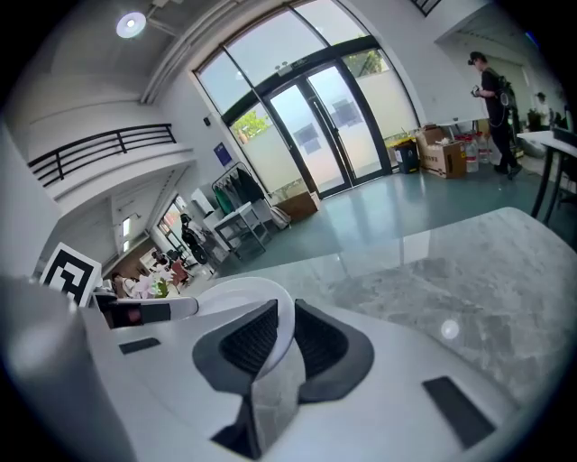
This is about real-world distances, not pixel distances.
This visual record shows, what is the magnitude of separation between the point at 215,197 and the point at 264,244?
68.63 inches

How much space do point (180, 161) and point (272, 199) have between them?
7.211ft

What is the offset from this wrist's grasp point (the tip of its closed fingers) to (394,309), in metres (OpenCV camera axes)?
(0.146, 0.046, 0.031)

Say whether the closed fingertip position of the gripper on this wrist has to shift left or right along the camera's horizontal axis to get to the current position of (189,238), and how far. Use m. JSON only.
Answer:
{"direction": "left", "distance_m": 1.897}

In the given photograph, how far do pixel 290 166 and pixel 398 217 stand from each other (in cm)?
212.8

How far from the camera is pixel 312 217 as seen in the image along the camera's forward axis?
232.2 centimetres

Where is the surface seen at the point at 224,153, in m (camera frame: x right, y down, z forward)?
(-1.293, -1.623, 2.402)

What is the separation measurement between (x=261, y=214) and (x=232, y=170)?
3.467 ft

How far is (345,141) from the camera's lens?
2.120 metres

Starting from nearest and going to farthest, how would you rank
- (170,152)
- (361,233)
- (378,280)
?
(378,280) < (361,233) < (170,152)

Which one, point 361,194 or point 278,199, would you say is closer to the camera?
point 361,194

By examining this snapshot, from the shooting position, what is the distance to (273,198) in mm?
3038

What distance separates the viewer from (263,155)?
2.590 meters

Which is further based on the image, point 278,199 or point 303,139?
point 278,199

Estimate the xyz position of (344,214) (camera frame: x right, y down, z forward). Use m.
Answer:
(0.816, -0.275, 1.874)

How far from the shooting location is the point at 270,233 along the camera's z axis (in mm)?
2669

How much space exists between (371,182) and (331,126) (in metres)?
1.282

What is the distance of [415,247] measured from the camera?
0.611 ft

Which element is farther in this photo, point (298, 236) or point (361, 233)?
point (298, 236)

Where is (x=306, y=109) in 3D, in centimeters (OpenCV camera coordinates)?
(32.4, -226.6, 197.6)

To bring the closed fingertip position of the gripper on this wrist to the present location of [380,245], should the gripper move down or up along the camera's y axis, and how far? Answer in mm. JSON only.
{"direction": "up", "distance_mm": 29}

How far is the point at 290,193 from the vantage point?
113.79 inches

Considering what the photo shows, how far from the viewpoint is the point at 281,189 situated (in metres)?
2.891

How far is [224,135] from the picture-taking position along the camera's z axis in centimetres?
221.4

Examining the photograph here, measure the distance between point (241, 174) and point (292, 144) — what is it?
1.144 m

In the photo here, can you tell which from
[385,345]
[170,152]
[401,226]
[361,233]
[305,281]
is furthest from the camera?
[170,152]

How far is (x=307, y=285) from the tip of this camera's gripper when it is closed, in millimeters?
157
